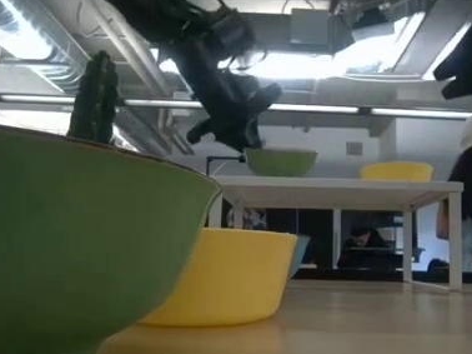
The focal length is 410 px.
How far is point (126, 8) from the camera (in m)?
0.55
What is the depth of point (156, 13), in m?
0.55
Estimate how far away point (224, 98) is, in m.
0.61
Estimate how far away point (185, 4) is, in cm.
56.7
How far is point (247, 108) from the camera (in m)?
0.59
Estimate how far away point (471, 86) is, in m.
0.40
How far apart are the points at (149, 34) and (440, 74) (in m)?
0.42
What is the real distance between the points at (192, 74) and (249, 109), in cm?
9.8
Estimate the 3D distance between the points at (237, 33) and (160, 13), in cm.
12.1
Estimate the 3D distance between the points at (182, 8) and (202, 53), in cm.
6.2
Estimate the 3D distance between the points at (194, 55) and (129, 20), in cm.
10.0
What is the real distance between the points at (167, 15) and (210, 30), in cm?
7.2
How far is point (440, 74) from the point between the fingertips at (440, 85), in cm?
2.8
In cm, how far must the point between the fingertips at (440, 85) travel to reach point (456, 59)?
3.8
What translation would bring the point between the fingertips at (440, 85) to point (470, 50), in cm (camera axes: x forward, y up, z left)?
-4.5, 1.5, -0.9
